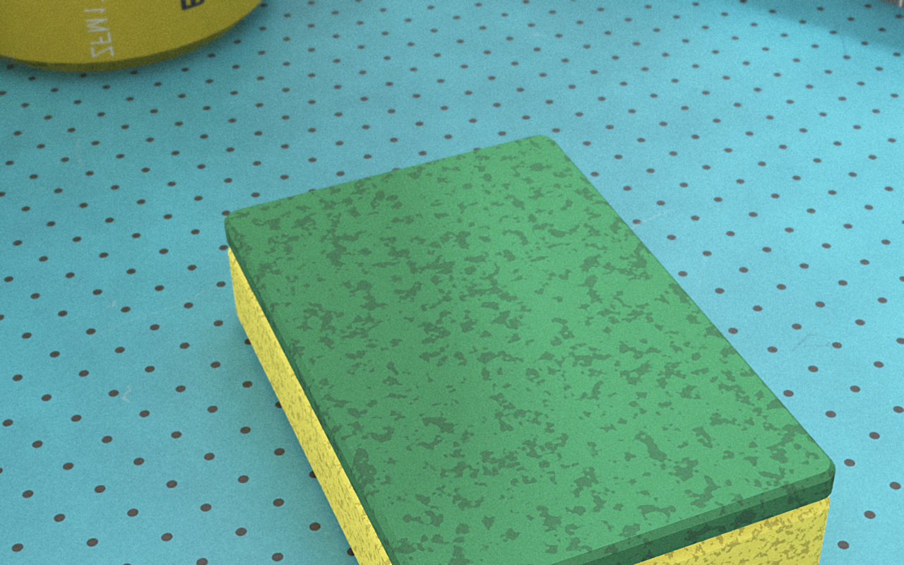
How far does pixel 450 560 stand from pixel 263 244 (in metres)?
0.085

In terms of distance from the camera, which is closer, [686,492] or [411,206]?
[686,492]

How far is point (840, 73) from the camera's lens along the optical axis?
37.8cm

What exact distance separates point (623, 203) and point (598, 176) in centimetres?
1.2

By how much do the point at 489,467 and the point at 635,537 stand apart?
0.026m

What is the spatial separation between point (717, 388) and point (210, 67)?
0.183 metres

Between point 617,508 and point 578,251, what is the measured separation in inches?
2.51

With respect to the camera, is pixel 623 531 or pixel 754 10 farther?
pixel 754 10

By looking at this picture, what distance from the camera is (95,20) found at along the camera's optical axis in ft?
1.219

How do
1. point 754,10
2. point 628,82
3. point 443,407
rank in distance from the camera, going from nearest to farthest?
point 443,407
point 628,82
point 754,10

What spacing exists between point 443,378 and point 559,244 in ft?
0.137

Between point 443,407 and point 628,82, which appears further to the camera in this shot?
point 628,82

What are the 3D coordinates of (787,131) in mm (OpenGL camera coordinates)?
(77, 35, -359)

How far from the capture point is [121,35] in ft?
1.231

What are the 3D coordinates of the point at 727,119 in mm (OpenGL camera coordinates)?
(64, 38, -363)

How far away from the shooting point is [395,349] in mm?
263

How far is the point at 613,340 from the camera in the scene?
26.3 cm

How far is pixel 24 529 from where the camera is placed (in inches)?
10.48

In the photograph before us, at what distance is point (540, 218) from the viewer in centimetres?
29.1

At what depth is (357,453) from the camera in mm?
244

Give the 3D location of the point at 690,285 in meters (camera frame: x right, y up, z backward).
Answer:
(0.048, -0.001, -0.315)

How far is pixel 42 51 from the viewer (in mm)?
377

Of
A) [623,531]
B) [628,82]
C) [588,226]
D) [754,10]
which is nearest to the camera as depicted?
[623,531]
